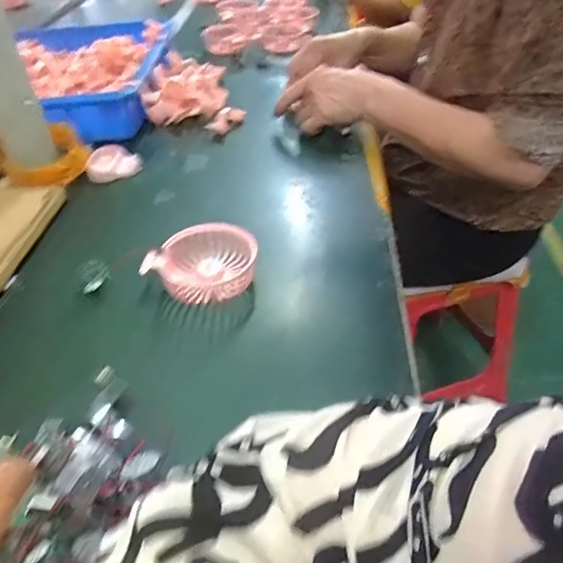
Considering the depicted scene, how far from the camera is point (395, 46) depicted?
0.76 metres

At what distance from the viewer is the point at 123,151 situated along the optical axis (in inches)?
25.09

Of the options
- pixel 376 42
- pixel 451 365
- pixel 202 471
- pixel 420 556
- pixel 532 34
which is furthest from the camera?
pixel 451 365

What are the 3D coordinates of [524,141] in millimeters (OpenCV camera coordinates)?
(270, -156, 563)

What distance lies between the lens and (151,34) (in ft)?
2.56

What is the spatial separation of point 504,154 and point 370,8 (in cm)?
75.7

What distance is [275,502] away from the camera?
7.79 inches

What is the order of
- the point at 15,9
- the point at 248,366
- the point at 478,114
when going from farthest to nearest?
the point at 15,9, the point at 248,366, the point at 478,114

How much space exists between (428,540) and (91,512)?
0.712 ft

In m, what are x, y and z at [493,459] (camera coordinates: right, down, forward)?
(0.077, 0.065, 0.184)

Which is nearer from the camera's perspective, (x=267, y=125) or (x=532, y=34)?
(x=532, y=34)

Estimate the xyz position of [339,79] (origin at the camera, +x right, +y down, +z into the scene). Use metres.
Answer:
(0.075, -0.260, 0.651)

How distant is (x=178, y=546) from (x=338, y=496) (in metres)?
0.06

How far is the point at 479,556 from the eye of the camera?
6.74 inches

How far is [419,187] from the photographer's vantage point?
77.2 centimetres

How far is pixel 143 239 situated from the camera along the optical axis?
63.1 centimetres

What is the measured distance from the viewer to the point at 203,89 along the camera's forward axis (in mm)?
743

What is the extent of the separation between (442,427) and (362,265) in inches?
23.73

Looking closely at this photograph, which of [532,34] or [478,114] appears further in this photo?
[478,114]

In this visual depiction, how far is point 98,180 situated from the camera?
0.62m

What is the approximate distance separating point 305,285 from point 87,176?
1.243ft

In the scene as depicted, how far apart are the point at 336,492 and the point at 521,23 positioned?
0.52 m

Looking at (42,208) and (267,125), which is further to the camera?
(267,125)
